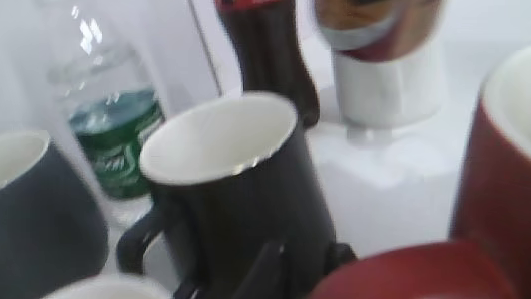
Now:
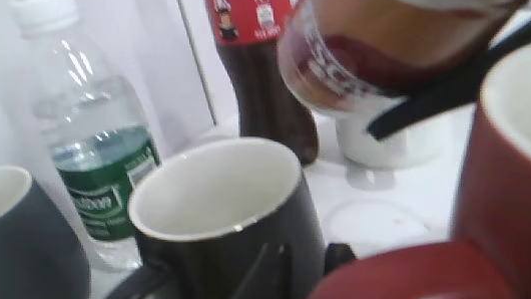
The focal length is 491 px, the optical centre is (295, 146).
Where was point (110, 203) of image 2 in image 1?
[123, 163]
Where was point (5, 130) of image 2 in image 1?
[21, 100]
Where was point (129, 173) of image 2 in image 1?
[140, 134]
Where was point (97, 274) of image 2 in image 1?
[114, 231]
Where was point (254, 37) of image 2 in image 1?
[252, 2]
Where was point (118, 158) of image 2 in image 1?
[129, 120]
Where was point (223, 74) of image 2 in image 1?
[226, 43]
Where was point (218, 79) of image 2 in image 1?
[221, 48]
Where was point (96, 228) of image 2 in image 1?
[111, 188]
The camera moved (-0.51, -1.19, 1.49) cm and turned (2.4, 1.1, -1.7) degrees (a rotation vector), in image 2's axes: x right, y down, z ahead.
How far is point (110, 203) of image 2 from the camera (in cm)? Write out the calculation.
In image 1: (123, 163)
Lens distortion: small
With the camera's turn undone = (123, 163) rotated by (-2.4, -1.1, 1.7) degrees = (111, 179)
Shift in y = 179 - 203 = -24 px
Pixels from centre = 179 - 146 = 33 px
Depth = (focal length * move down - pixels from centre * move ahead) / shift = (491 * (-1.19) - 33 * 1.49) / (-24) = (-584.29 - 49.17) / (-24) = -633.46 / (-24) = 26.4 cm
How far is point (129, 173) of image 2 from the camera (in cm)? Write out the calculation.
In image 1: (140, 134)
Lens distortion: small
With the camera's turn undone = (140, 134) rotated by (-2.4, -1.1, 1.7) degrees = (130, 150)
Shift in y = 150 - 173 = -23 px
Pixels from centre = 150 - 146 = 4 px
Depth = (focal length * move down - pixels from centre * move ahead) / shift = (491 * (-1.19) - 4 * 1.49) / (-23) = (-584.29 - 5.96) / (-23) = -590.25 / (-23) = 25.7 cm
